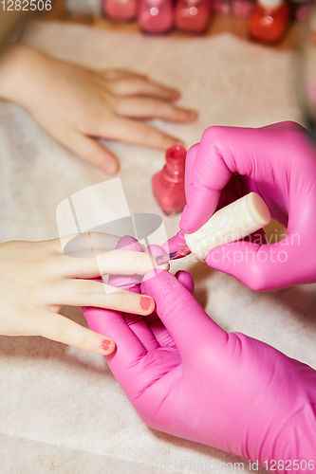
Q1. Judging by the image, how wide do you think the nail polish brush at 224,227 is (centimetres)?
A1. 1.6cm

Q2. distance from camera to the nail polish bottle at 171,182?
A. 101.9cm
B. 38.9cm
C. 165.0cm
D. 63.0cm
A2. B

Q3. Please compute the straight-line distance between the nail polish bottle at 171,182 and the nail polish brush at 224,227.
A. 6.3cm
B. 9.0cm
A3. B

